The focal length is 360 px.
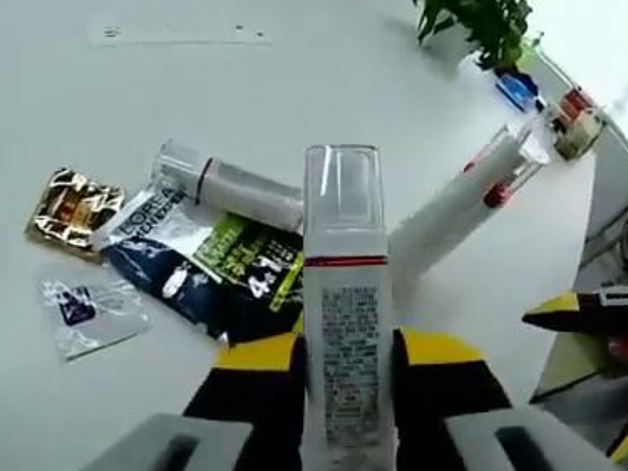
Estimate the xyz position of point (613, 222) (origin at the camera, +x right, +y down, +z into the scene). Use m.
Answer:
(1.899, 0.017, 1.667)

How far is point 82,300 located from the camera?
0.19 metres

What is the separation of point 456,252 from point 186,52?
15.70 inches

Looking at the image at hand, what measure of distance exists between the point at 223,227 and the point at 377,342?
0.608 feet

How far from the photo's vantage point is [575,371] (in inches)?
60.06

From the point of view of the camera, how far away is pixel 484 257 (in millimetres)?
398

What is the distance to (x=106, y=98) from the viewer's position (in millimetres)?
281

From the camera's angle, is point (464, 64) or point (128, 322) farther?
point (464, 64)

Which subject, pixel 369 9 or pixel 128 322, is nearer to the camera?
pixel 128 322

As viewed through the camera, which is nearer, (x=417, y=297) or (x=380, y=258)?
(x=380, y=258)

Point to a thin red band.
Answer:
[347,262]

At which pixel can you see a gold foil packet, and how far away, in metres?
(74,205), 0.216 metres

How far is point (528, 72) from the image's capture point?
1.82 m

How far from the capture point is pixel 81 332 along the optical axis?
18.0 cm

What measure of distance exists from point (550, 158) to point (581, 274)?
4.544ft

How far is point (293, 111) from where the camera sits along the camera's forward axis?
0.40 meters

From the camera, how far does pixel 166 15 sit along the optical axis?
0.40 m

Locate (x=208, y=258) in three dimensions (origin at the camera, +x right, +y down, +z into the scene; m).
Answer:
(-0.075, 0.018, 0.245)

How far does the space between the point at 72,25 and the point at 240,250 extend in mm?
360
